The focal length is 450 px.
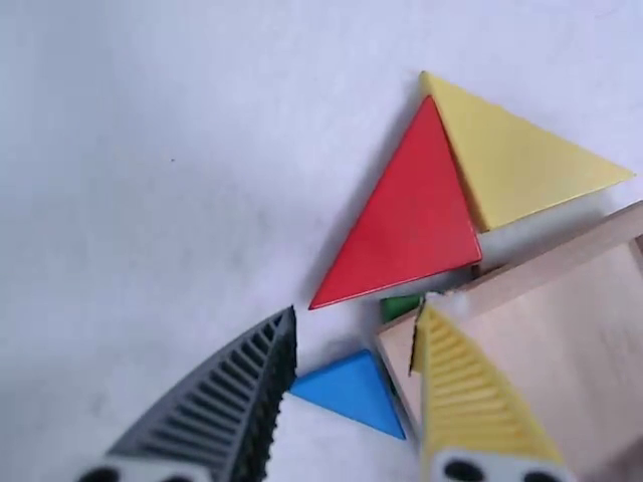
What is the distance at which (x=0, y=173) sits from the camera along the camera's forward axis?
0.167 metres

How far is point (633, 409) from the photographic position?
178 millimetres

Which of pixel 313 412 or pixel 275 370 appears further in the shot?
pixel 313 412

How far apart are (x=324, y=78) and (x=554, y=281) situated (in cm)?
12.2

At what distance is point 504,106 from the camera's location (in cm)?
18.9

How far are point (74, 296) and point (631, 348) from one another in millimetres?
214

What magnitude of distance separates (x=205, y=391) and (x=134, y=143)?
0.114 m

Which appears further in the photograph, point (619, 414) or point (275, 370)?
point (619, 414)

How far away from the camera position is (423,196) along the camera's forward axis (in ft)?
0.556

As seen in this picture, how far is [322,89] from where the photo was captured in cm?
18.1

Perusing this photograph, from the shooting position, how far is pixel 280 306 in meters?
0.169

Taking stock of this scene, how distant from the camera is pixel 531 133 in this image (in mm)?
179

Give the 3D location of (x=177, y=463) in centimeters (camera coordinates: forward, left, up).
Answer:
(7.7, 2.4, -3.7)

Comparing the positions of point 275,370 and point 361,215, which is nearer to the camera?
point 275,370

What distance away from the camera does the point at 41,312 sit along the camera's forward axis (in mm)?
161

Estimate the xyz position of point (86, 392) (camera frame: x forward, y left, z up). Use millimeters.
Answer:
(159, 82, -52)

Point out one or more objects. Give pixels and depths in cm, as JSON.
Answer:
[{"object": "blue triangle", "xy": [353, 390], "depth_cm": 16.0}]

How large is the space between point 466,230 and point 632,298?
7.8 centimetres
